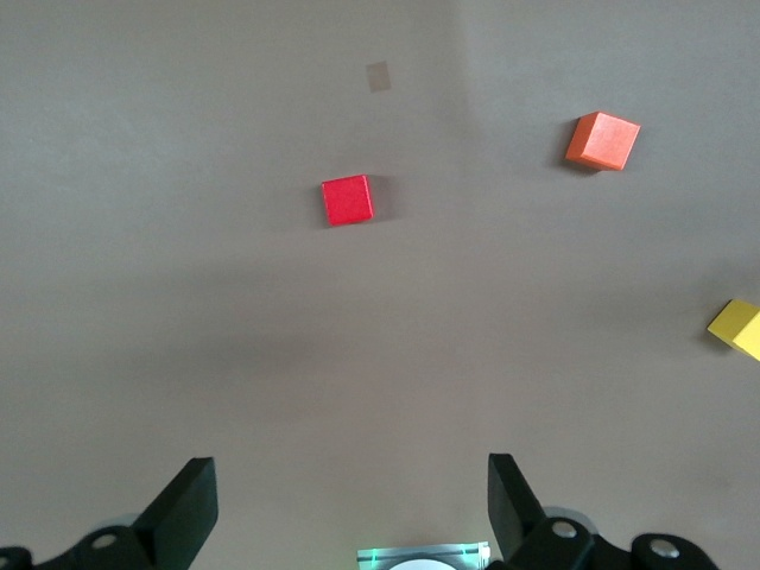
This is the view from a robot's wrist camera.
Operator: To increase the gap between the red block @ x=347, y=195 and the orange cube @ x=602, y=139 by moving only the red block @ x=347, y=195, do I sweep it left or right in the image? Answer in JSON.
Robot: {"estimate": "left"}
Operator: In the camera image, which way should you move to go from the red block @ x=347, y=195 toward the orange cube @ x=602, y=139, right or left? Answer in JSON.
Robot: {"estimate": "right"}
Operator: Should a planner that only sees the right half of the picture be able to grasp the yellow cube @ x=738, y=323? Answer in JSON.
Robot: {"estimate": "yes"}
